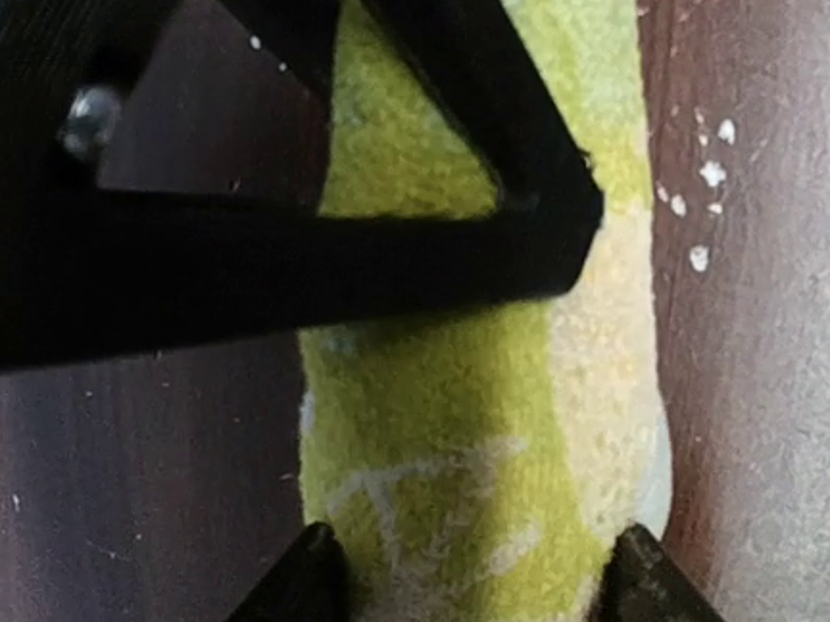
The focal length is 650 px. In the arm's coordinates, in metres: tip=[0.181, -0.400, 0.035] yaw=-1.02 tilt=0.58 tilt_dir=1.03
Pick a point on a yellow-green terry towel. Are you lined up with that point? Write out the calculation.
Yellow-green terry towel: pixel (485, 448)
Spot straight below the gripper: (476, 557)
Offset right in the image ≈ 0.007 m
Offset up in the image ≈ 0.025 m
Image right, in the arm's axes = (cos(yaw), sin(yaw)) = (cos(-1.02), sin(-1.02)) = (0.523, -0.852)
Image up, in the arm's axes = (-sin(yaw), cos(yaw)) = (0.852, 0.523)
Move = offset right × image right + offset up × image up = 0.007 × (0.523, -0.852) + 0.025 × (0.852, 0.523) = (0.025, 0.007) m
New position = tip + move = (0.181, -0.400) + (0.025, 0.007) = (0.206, -0.393) m
Distance to move = √(0.025² + 0.007²) = 0.026 m
Lined up (within 0.02 m)? 0.026 ≥ 0.02, so no
